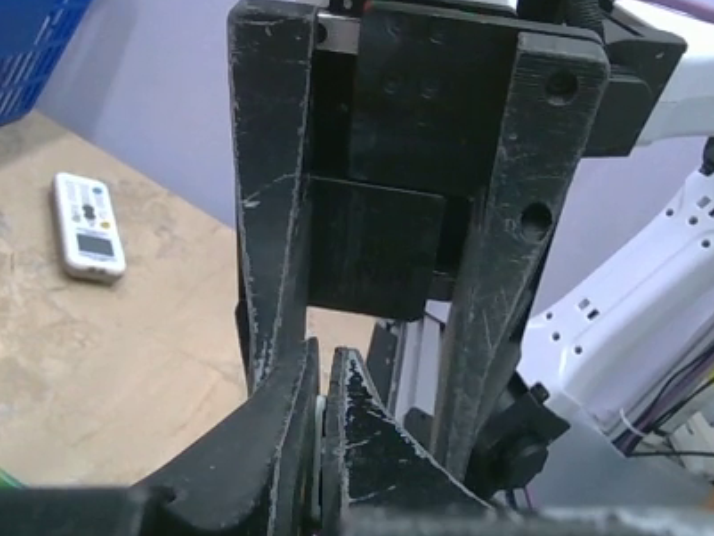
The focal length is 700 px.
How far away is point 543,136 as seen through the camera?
0.544 ft

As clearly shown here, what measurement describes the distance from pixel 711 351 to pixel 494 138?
687mm

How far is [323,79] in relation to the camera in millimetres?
184

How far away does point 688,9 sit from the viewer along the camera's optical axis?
37.9 cm

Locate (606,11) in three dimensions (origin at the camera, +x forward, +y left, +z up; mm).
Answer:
(316, -115, 119)

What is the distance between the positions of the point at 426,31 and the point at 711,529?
0.154 m

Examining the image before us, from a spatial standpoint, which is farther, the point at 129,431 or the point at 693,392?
the point at 693,392

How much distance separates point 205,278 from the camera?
669mm

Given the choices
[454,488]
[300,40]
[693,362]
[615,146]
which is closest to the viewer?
[454,488]

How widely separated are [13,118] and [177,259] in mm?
224

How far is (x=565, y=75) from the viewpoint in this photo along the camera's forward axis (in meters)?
0.161

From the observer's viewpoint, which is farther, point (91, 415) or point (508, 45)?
point (91, 415)

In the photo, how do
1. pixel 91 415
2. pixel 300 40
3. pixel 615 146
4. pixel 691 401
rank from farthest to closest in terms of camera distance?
pixel 691 401 → pixel 91 415 → pixel 615 146 → pixel 300 40

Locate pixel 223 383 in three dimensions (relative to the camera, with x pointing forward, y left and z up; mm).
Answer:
(568, 109, -94)

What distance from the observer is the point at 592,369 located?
48.2cm

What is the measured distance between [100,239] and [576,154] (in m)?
0.501

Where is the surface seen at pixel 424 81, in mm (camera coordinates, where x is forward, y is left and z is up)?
(177, -17, 48)

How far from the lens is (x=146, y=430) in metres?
0.487

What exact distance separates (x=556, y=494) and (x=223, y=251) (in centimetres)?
41.5

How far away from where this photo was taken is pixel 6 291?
518 mm

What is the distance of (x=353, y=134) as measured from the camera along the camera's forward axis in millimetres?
188

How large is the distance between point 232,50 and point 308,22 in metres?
0.020

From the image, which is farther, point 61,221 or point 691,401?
point 691,401
